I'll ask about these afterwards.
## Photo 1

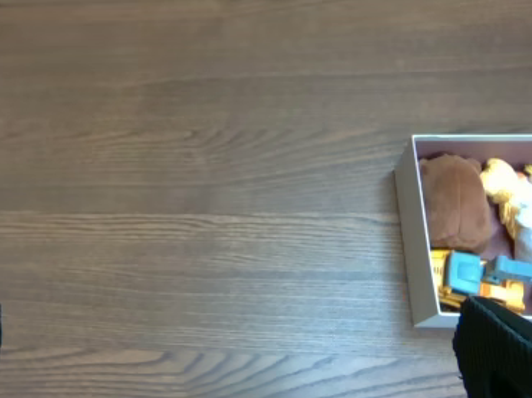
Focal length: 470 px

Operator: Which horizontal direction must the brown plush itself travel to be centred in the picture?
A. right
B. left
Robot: B
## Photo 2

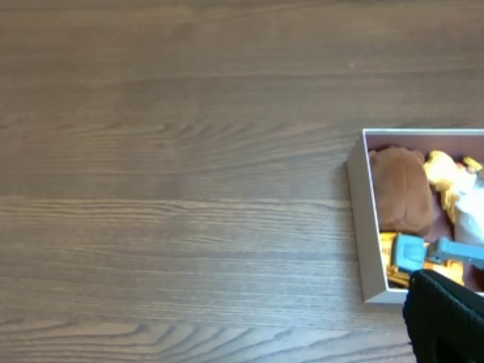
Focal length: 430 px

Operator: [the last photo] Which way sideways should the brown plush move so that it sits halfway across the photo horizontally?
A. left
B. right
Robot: A
